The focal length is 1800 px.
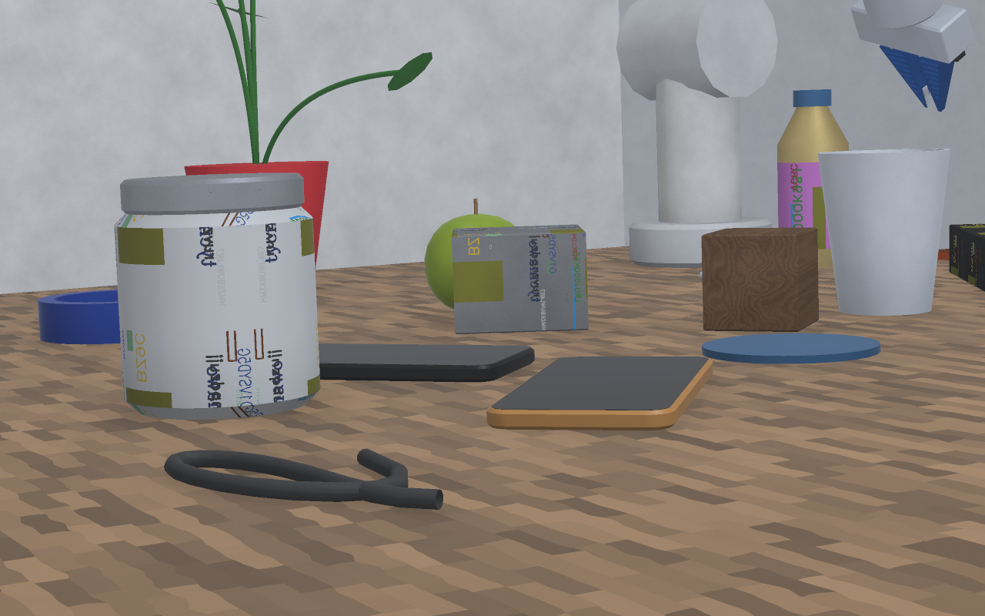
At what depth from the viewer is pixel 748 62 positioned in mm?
1454

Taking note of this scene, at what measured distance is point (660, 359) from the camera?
855 millimetres

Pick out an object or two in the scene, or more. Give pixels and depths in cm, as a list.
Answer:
- phone (421, 362): 87.5 cm
- box (519, 279): 104.9 cm

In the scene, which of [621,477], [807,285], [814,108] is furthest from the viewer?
[814,108]

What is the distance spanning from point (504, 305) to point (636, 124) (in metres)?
3.549

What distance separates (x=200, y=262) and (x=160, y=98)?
0.879 meters

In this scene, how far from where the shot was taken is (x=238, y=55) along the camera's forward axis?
1.322 metres

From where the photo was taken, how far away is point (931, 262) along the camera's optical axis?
107.9 cm

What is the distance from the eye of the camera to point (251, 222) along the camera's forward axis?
2.515 feet

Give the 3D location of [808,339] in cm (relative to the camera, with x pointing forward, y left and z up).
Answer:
(94.3, -16.6, -1.7)

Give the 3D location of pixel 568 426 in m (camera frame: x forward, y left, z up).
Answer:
(0.718, -0.030, -0.048)

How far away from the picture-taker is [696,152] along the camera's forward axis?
1.461m

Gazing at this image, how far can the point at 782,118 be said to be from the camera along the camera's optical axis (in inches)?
183.33

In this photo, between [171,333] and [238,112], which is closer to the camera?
[171,333]

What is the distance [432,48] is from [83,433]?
1039mm

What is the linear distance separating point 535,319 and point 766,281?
137 millimetres

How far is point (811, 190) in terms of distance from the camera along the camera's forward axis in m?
1.402

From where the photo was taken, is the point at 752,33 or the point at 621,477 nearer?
the point at 621,477
